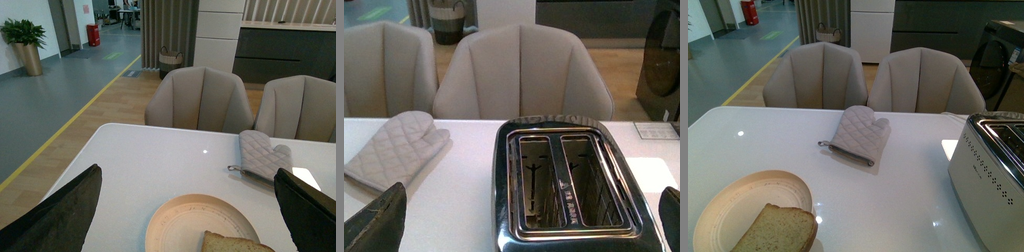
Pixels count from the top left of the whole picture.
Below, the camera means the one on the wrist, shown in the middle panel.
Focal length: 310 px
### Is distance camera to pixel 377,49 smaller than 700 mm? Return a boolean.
false

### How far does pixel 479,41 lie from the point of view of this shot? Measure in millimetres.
879 mm

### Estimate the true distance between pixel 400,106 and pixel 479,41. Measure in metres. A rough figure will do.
0.34 m

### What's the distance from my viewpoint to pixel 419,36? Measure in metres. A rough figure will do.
0.91 m

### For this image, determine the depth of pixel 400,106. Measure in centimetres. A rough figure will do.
99 cm

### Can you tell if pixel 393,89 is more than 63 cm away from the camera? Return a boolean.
true

